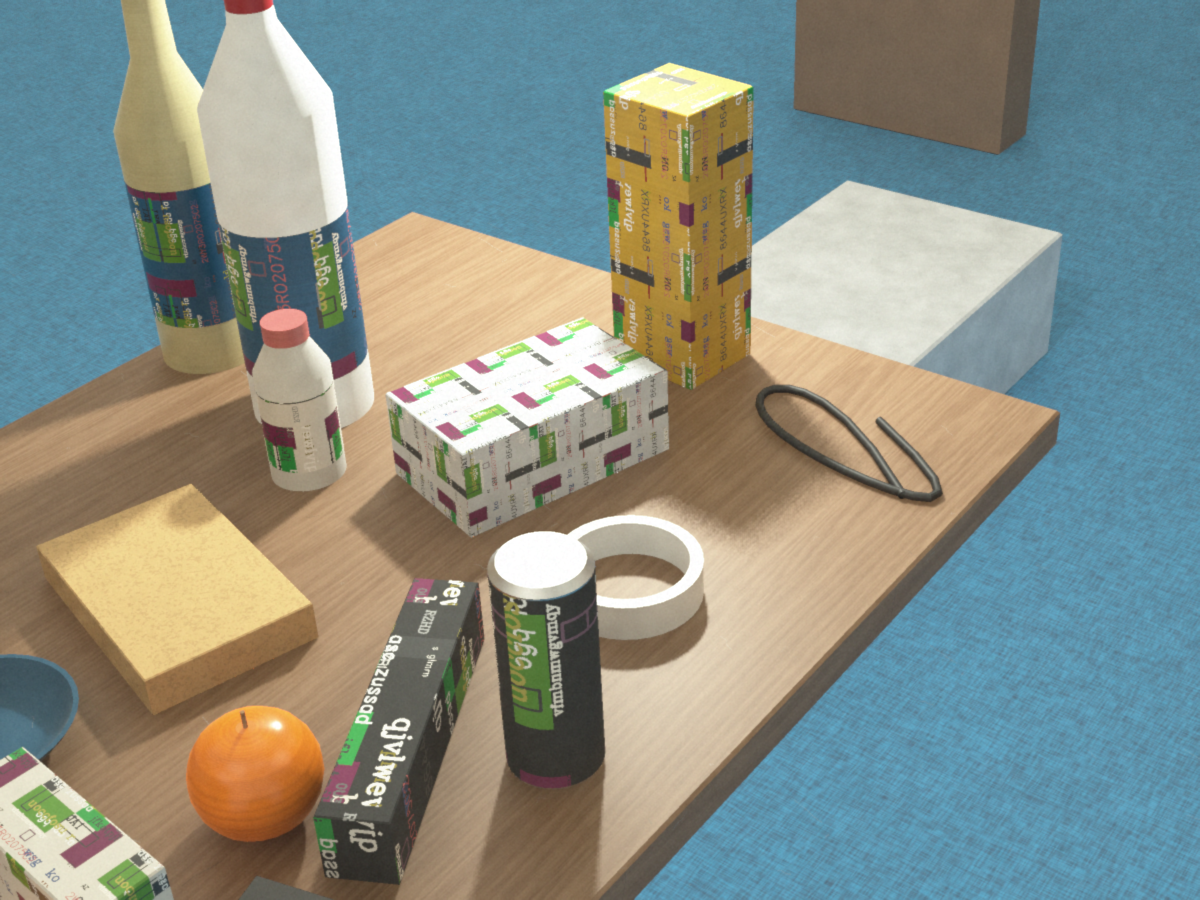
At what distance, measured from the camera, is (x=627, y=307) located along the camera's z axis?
46.22 inches

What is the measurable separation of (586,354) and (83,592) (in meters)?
0.36

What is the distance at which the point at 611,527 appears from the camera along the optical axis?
0.99 m

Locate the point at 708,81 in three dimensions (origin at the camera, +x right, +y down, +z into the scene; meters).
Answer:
(0.075, -0.255, 1.101)

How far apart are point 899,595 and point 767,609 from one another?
0.09 meters

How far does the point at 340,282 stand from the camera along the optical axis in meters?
1.09

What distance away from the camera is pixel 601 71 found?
12.391ft

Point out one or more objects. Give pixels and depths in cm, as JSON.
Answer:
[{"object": "bottle", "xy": [283, 197], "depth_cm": 103.8}]

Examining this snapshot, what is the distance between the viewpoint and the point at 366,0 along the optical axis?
431.6cm

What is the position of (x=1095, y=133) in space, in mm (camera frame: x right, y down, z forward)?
(1039, -663, 3339)

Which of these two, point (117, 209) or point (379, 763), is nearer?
point (379, 763)

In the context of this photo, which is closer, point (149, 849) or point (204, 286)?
point (149, 849)

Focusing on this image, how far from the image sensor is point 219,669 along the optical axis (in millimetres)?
909

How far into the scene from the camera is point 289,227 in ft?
3.44

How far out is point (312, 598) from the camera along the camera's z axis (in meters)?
0.98

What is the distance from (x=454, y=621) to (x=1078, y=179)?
2.56m

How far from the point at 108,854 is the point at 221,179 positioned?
22.12 inches

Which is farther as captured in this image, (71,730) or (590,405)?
(590,405)
